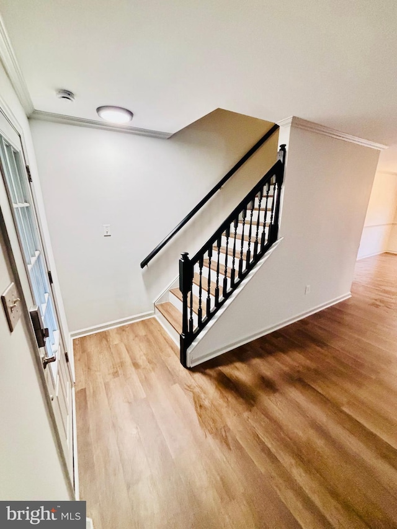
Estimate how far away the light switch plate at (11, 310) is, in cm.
62.6
